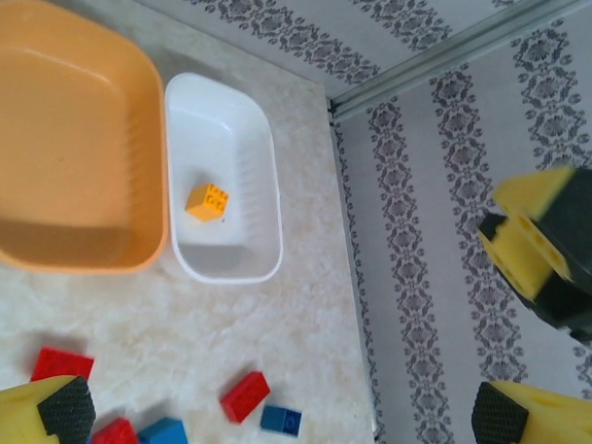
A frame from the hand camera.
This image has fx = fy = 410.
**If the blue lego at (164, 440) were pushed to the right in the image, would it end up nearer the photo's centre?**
yes

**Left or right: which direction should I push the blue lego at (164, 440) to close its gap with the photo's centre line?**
right

